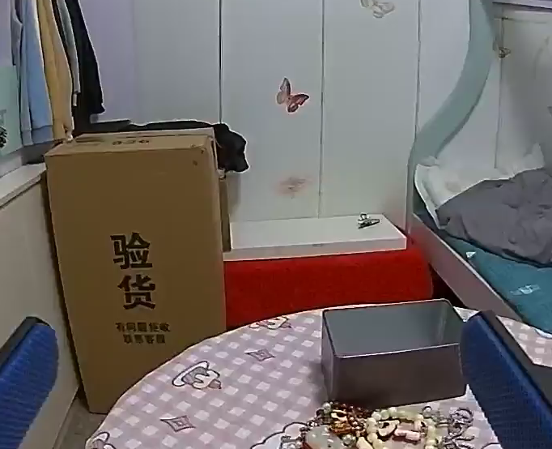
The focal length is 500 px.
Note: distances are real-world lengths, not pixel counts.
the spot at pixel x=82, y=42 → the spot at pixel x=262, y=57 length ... 68 cm
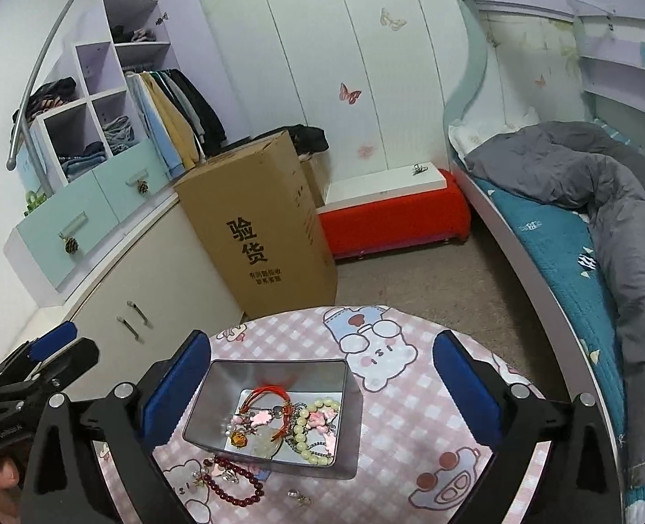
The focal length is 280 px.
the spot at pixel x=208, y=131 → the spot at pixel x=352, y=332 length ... 139 cm
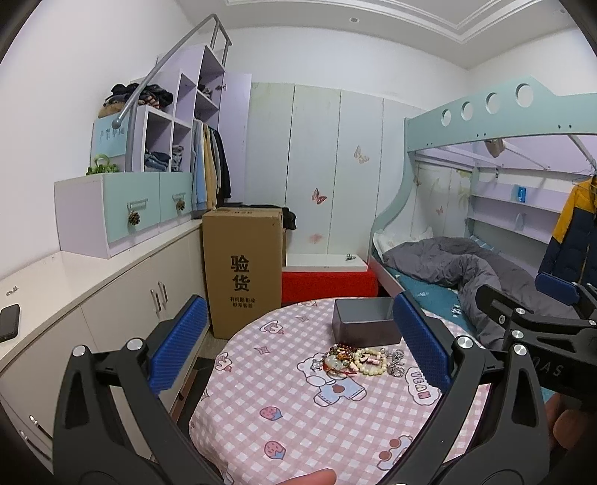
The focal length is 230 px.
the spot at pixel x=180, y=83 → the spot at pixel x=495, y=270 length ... 234 cm
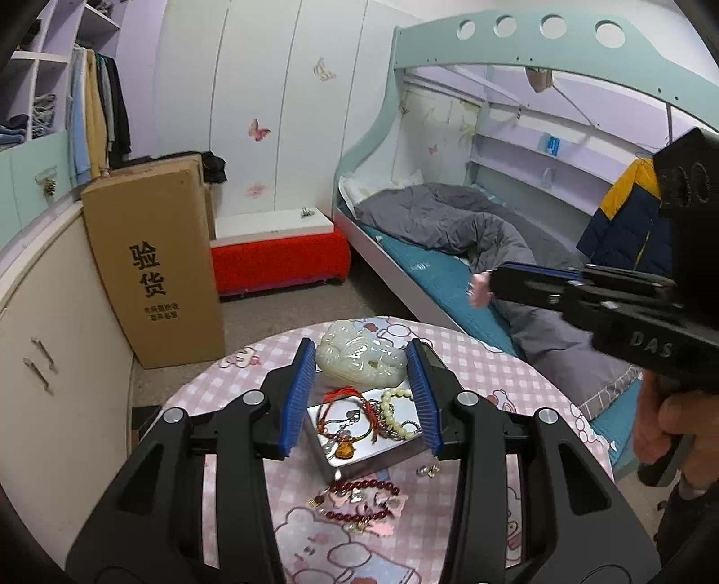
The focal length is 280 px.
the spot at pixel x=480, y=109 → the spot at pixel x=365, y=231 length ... 151 cm
